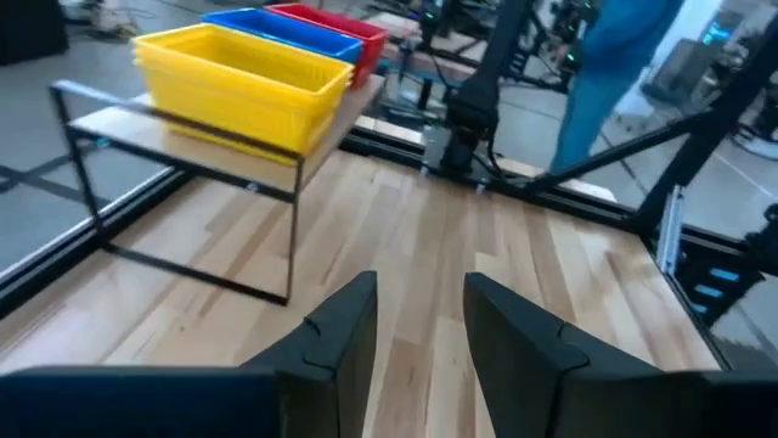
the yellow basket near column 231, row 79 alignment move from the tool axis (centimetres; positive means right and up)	[-13, +6]
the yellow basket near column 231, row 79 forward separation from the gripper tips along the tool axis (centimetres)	22
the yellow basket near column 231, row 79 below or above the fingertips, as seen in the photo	above
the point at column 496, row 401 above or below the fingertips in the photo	below
